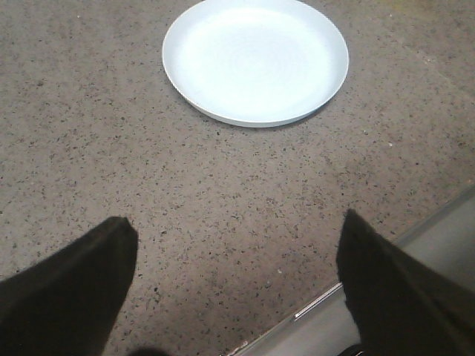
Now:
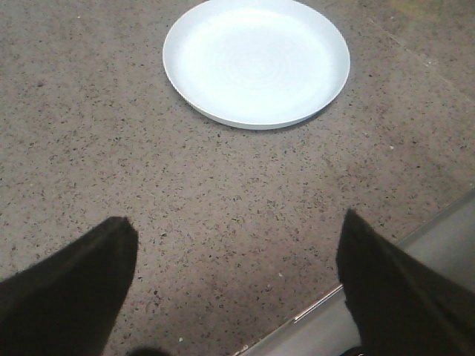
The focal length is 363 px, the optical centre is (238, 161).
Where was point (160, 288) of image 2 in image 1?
[160, 284]
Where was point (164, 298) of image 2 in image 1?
[164, 295]
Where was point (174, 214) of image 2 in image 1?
[174, 212]
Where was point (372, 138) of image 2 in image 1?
[371, 135]
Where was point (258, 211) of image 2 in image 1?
[257, 208]
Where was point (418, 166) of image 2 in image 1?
[416, 163]
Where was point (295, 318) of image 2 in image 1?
[296, 315]
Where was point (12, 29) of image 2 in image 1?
[12, 28]
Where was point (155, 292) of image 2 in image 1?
[155, 289]
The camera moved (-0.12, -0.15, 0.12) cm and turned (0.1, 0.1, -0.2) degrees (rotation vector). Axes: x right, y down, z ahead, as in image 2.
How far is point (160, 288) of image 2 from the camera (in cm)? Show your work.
In image 1: (160, 284)
Lens distortion: small
Corrected for the turn = (160, 284) rotated by (-0.1, -0.1, 0.2) degrees = (159, 284)
Parallax in y = 284 - 288 = -4 px, too small to triangulate
Depth by eye ≈ 25.8 cm
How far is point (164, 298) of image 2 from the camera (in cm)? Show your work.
In image 1: (164, 295)
Lens distortion: small
Corrected for the turn = (164, 295) rotated by (-0.1, -0.1, 0.2) degrees = (163, 296)
Parallax in y = 296 - 298 = -2 px, too small to triangulate
Depth by eye ≈ 25.4 cm
